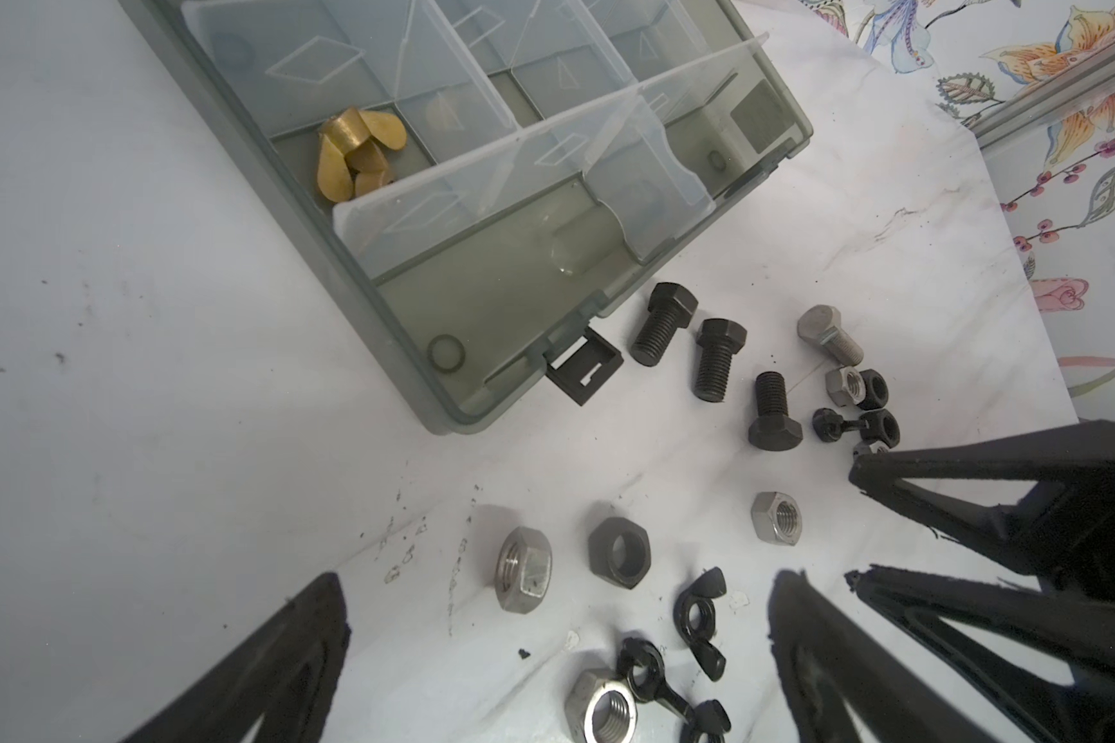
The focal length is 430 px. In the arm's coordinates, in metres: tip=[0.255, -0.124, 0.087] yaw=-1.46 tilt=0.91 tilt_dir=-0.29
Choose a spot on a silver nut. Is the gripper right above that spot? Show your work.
Silver nut: at (524, 562)
Where the gripper would land: (458, 567)
Gap right in the image ~ 0.016 m
Gap up in the image ~ 0.002 m
Image right, in the arm's axes = (cos(yaw), sin(yaw)) = (cos(-1.46), sin(-1.46)) = (0.111, -0.994)
Image up, in the arm's axes = (-sin(yaw), cos(yaw)) = (0.994, 0.111)
Move = gap right * image right + gap up * image up = 0.016 * (0.111, -0.994) + 0.002 * (0.994, 0.111) = (0.004, -0.016) m
Target = tip + move = (0.255, -0.124) + (0.004, -0.016) = (0.259, -0.140) m
Length of the move = sqrt(0.004**2 + (-0.016)**2) = 0.016 m
Lined up (within 0.02 m)? 0.016 < 0.02, so yes
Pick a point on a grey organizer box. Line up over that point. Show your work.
Grey organizer box: at (593, 103)
Where the gripper would land: (458, 567)
Gap right in the image ~ 0.026 m
Gap up in the image ~ 0.161 m
Image right, in the arm's axes = (cos(yaw), sin(yaw)) = (cos(-1.46), sin(-1.46)) = (0.111, -0.994)
Image up, in the arm's axes = (-sin(yaw), cos(yaw)) = (0.994, 0.111)
Move = gap right * image right + gap up * image up = 0.026 * (0.111, -0.994) + 0.161 * (0.994, 0.111) = (0.163, -0.008) m
Target = tip + move = (0.255, -0.124) + (0.163, -0.008) = (0.418, -0.132) m
Length of the move = sqrt(0.163**2 + (-0.008)**2) = 0.163 m
Lined up before moving (within 0.02 m)? 0.163 >= 0.02, so no
